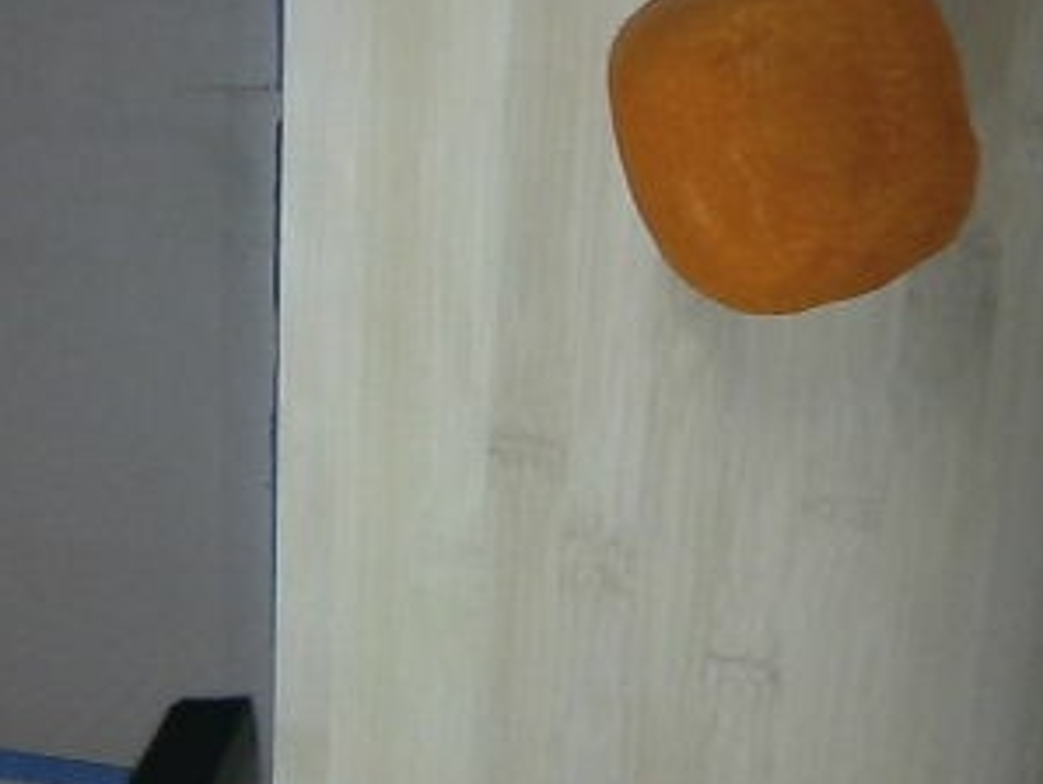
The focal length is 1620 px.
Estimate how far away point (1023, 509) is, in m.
0.385
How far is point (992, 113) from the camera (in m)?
0.366
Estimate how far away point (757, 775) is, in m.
0.408
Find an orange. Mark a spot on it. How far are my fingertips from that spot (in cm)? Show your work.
Where the fingertips would meet: pixel (740, 742), depth: about 16.0 cm
Orange: pixel (796, 138), depth: about 30.0 cm
Forward = object depth - fingertip depth = 30.0 - 16.0 = 14.0 cm
Right of the fingertips: about 2.1 cm
Down from the fingertips: about -6.2 cm
Straight-line distance = sqrt(forward^2 + right^2 + down^2) = sqrt(14.0^2 + 2.1^2 + (-6.2)^2) = 15.5 cm
